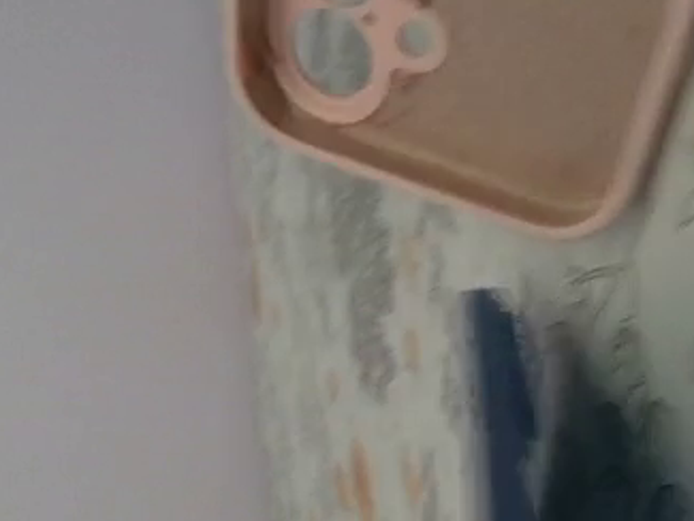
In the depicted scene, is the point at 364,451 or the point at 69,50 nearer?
the point at 364,451

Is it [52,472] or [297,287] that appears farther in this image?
[52,472]

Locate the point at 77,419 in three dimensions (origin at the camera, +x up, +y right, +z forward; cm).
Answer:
(-10.0, -16.7, 59.1)

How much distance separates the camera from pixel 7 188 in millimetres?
597

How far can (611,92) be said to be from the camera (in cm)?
15.4

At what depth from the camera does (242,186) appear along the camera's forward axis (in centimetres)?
59.2

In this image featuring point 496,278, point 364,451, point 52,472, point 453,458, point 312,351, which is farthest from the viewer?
point 52,472

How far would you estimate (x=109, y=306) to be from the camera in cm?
60.3

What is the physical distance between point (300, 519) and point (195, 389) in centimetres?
14.3

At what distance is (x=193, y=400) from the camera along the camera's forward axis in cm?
60.9

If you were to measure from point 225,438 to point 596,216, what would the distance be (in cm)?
47.9

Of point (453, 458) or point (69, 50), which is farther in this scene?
point (69, 50)

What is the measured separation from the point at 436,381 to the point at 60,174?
1.333 ft

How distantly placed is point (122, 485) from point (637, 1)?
0.519 meters

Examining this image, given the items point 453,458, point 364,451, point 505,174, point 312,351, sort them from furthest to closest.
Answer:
point 312,351, point 364,451, point 453,458, point 505,174

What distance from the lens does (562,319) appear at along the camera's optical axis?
184mm

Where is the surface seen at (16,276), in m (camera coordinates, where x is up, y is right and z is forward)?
(-0.011, -0.201, 0.592)

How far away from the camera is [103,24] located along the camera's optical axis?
622 mm

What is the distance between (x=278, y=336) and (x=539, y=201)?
1.149 ft

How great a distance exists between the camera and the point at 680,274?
143 millimetres

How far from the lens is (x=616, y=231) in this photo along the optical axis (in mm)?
162

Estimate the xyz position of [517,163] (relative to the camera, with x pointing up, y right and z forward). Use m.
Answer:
(0.018, 0.033, 0.177)

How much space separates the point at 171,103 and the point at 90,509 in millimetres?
264
